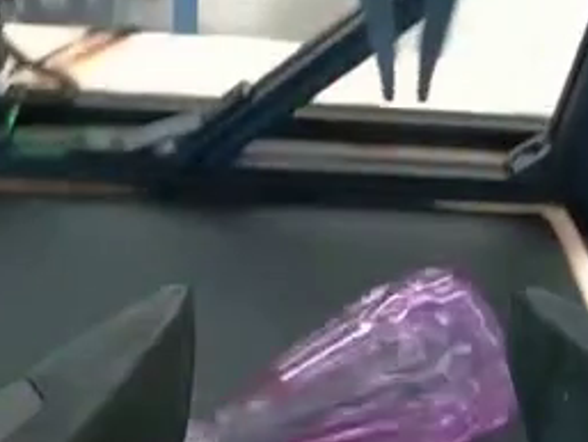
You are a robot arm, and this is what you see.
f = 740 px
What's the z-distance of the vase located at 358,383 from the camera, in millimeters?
About 278 mm
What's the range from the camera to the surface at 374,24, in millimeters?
About 258 mm
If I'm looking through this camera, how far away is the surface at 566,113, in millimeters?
About 412 mm
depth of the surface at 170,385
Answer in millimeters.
About 90 mm
